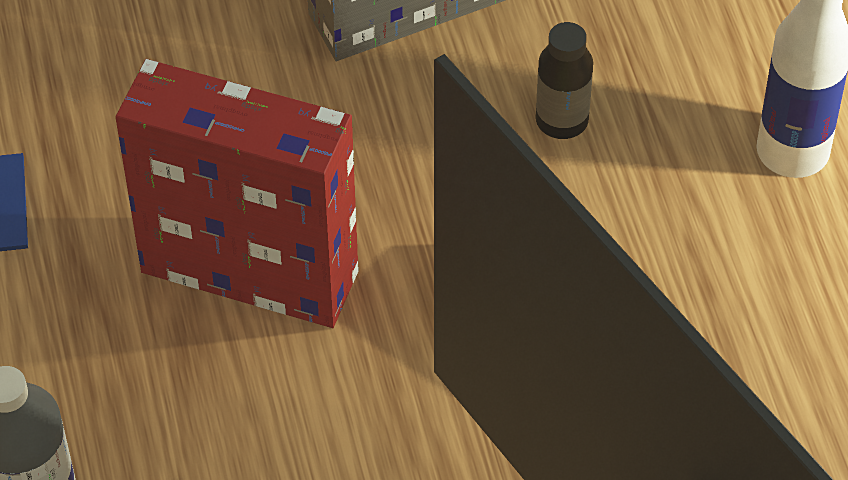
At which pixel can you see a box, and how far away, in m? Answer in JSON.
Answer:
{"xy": [240, 191], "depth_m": 1.888}

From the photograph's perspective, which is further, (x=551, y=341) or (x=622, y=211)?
(x=622, y=211)

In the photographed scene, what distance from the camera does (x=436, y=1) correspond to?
2148mm

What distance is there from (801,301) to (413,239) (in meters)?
0.310

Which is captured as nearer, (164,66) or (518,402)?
(518,402)

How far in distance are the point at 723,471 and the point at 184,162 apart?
1.767 feet

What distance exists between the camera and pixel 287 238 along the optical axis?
6.293ft

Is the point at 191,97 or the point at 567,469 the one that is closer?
the point at 567,469

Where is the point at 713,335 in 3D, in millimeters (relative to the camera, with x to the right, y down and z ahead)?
(225, 74, 1996)

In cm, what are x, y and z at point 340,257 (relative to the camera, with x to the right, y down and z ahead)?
(-6.4, 1.3, 195.6)

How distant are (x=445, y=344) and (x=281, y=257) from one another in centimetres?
17.2

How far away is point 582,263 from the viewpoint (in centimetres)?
155.1

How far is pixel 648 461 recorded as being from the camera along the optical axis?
63.72 inches

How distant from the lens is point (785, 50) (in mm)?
1973

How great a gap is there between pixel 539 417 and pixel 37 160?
55.6 centimetres

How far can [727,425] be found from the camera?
58.53 inches

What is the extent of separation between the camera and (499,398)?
1.798 m

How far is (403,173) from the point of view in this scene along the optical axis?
208.6 centimetres
